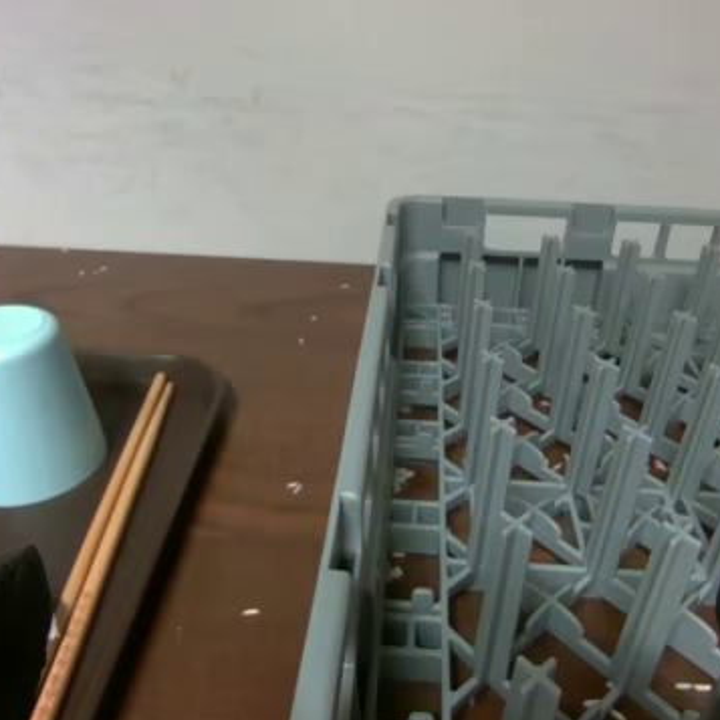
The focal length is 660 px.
Prompt: Is the cups at (21,404) right of the gripper or left of it?
Response: Left.

Prompt: Forward gap along the gripper's pointing direction between gripper tips and the cups at (21,404)?
Response: Approximately 20.2 cm.

